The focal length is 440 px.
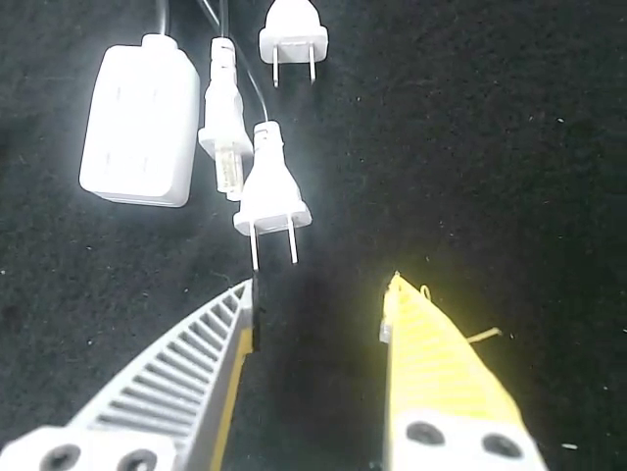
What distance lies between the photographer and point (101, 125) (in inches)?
5.50

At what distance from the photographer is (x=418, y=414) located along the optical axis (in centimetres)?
7.7

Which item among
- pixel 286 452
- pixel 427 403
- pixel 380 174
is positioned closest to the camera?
pixel 427 403

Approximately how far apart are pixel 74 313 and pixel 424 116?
0.448 feet

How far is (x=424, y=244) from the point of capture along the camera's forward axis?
0.149m

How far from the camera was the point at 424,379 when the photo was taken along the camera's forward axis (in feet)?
0.293

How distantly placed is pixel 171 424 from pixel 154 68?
0.109m

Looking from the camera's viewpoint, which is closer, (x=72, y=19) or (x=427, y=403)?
(x=427, y=403)

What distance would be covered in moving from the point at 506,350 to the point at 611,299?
3.9cm

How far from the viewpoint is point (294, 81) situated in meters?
0.163

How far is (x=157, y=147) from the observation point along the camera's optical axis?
0.139 metres

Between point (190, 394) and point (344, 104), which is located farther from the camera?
point (344, 104)

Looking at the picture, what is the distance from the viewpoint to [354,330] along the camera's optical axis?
0.469ft

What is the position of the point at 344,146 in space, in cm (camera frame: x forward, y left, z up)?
(15.7, -1.5, 2.9)

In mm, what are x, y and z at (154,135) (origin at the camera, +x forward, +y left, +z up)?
(139, 46, 29)

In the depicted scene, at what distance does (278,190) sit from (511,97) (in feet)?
0.301

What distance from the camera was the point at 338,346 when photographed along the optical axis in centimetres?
14.2

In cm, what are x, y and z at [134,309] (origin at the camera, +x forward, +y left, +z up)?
(14.6, 5.4, -2.6)

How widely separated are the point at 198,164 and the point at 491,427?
0.119 metres

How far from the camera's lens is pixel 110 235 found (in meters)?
0.152

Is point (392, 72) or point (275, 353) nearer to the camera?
point (275, 353)

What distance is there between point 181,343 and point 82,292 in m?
0.068

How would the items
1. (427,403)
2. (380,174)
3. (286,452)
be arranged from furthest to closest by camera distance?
(380,174), (286,452), (427,403)
